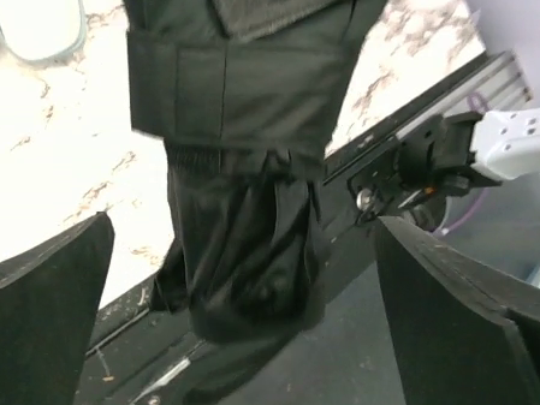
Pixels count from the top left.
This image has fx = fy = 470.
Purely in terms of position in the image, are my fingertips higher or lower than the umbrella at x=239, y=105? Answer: lower
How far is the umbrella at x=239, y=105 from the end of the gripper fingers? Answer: 4.0 centimetres
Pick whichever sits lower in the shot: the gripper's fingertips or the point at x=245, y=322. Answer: the point at x=245, y=322
